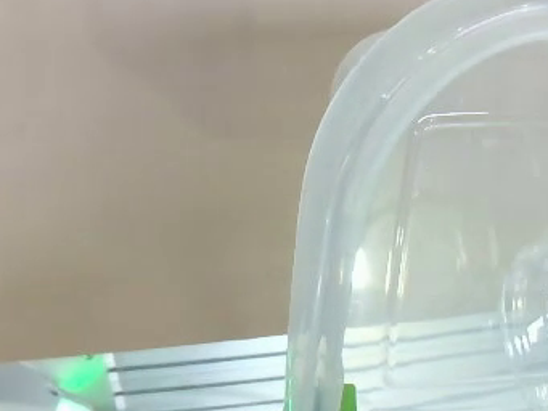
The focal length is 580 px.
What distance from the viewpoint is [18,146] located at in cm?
32.3

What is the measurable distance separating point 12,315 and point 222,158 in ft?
0.582

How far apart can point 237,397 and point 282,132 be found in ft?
1.107

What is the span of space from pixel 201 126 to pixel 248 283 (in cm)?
10.6

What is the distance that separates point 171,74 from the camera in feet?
1.046

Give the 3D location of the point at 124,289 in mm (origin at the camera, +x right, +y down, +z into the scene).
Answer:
(-96, 53, 362)

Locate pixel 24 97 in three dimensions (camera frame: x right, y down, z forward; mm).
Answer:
(-143, -66, 313)

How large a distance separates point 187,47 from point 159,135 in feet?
0.174

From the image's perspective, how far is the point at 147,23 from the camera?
0.308 meters

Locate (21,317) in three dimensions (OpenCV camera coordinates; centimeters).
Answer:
(-17.0, 7.1, 36.1)

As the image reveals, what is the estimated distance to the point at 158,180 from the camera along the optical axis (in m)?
0.339

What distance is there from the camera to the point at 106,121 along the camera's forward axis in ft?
1.063

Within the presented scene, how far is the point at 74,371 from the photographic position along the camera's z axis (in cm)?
53.4

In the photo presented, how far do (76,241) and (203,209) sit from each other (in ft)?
0.269

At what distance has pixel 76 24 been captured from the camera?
303 mm

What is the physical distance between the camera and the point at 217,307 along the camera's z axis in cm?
37.3

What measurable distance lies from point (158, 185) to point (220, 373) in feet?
0.936

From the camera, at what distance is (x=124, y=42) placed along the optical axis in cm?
30.9
